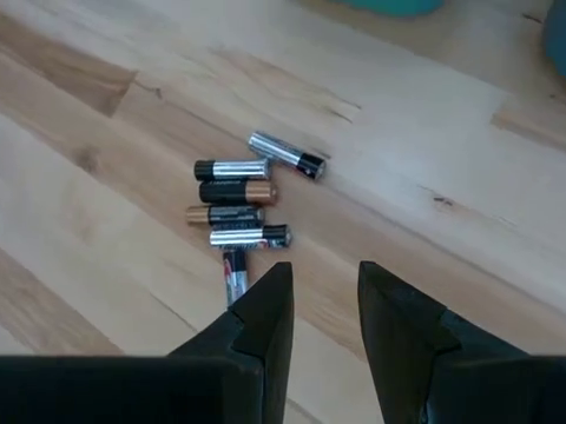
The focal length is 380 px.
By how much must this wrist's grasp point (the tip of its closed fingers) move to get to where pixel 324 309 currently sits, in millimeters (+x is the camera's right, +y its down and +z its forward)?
(13, 38, 118)

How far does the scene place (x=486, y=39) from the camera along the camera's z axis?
0.731ft

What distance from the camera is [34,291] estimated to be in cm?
28.5

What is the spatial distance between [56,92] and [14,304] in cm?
16.9

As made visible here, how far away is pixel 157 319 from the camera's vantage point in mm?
255

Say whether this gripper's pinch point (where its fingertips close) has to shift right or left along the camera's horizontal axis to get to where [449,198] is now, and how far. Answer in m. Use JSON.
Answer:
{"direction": "right", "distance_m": 0.084}

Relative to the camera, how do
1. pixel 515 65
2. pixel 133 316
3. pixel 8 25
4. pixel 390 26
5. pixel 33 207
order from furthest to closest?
pixel 8 25
pixel 33 207
pixel 133 316
pixel 390 26
pixel 515 65

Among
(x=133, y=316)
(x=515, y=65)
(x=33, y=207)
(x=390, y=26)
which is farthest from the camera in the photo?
(x=33, y=207)

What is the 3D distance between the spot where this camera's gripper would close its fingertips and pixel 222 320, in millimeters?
44

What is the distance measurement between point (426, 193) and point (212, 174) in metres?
0.131

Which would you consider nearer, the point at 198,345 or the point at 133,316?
the point at 198,345

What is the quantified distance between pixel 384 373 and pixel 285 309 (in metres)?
0.026

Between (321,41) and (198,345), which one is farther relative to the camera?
(321,41)

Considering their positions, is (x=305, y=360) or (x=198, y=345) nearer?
(x=198, y=345)

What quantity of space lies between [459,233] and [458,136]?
0.186ft

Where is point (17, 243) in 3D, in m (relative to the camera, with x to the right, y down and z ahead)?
(-0.207, 0.024, 0.296)

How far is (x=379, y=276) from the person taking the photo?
0.094 m

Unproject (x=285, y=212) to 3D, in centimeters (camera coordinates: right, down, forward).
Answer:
(0.2, 0.0, 24.2)

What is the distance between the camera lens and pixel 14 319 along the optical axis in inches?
11.29

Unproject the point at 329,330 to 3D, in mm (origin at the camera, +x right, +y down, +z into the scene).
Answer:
(28, 70, 224)

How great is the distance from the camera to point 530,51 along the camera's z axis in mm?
215

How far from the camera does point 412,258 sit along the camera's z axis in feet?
0.714

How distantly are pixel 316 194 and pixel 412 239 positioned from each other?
6.3 cm

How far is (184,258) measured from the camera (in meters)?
0.256

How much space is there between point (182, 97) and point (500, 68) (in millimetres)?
205

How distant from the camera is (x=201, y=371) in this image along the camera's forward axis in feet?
0.116

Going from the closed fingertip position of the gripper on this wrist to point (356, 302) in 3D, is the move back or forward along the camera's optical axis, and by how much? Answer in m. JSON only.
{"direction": "forward", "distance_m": 0.114}
